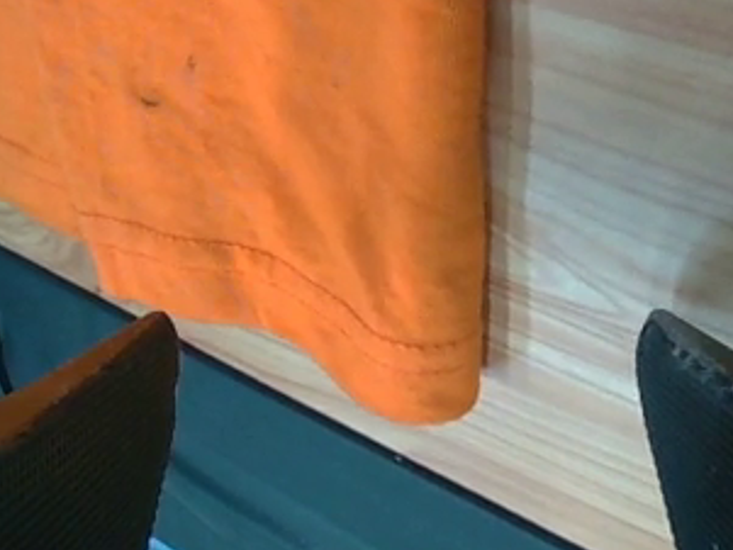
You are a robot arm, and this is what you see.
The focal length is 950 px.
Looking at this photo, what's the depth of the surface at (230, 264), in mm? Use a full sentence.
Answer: From the lens, the surface at (230, 264) is about 199mm away.
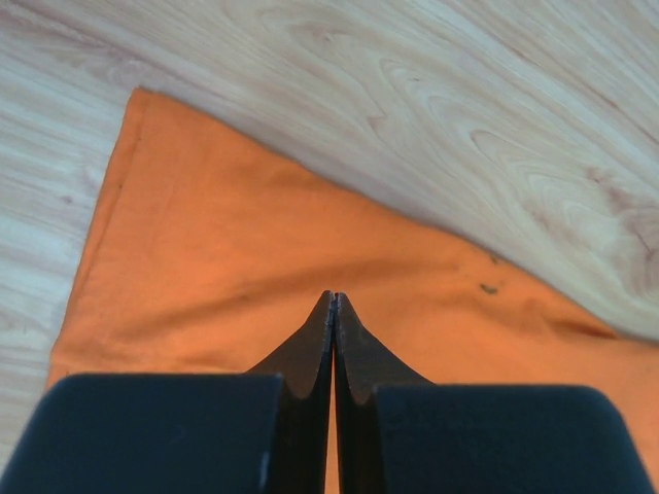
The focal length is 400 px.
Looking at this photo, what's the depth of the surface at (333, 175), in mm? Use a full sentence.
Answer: From the lens, the surface at (333, 175) is about 207mm away.
